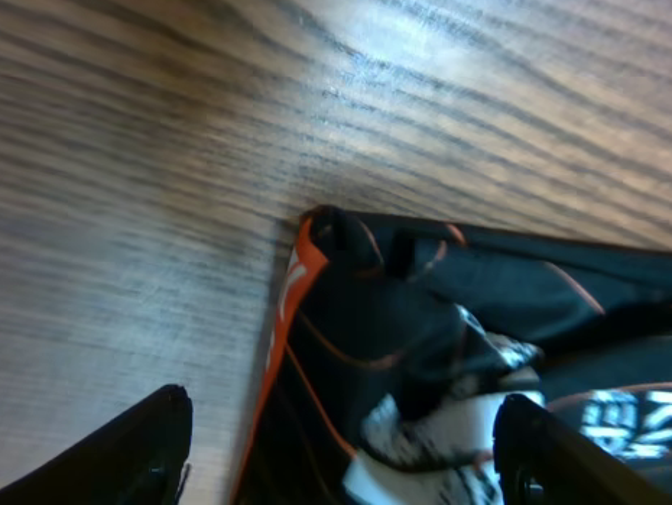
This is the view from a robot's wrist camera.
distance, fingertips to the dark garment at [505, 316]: 60 millimeters.
